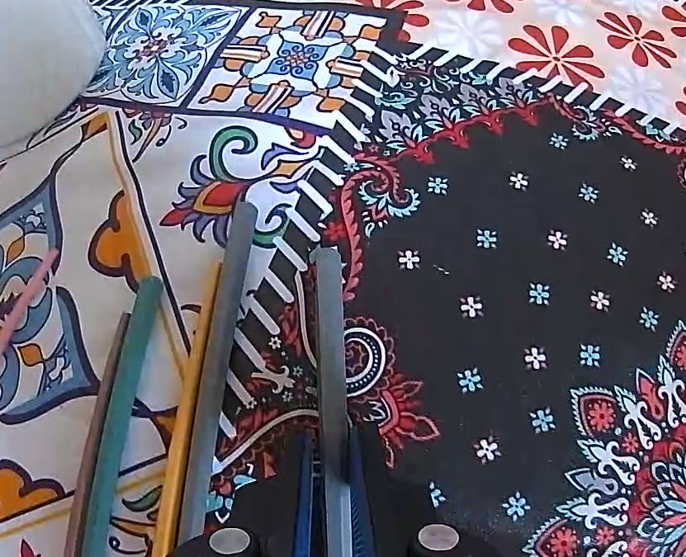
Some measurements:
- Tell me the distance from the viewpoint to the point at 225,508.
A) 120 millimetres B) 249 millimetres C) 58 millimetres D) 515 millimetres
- A)
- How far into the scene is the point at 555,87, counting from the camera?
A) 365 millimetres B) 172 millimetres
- B)
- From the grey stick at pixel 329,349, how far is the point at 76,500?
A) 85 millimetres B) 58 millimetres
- A)
